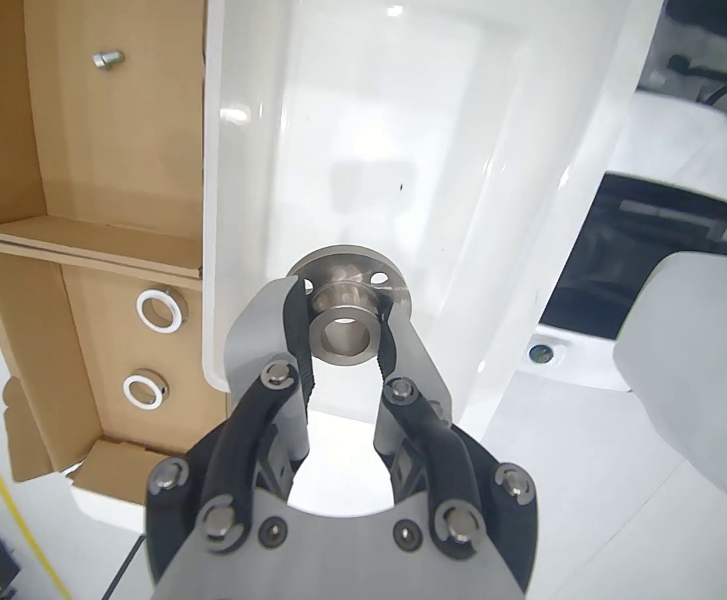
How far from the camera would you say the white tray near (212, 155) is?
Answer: 17.6 cm
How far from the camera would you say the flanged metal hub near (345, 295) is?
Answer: 12.7 cm
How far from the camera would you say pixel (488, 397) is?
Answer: 34.6 cm
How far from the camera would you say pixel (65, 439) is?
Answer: 35.3 cm
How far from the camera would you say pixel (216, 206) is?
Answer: 18.6 cm
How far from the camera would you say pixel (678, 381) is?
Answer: 27.0 cm
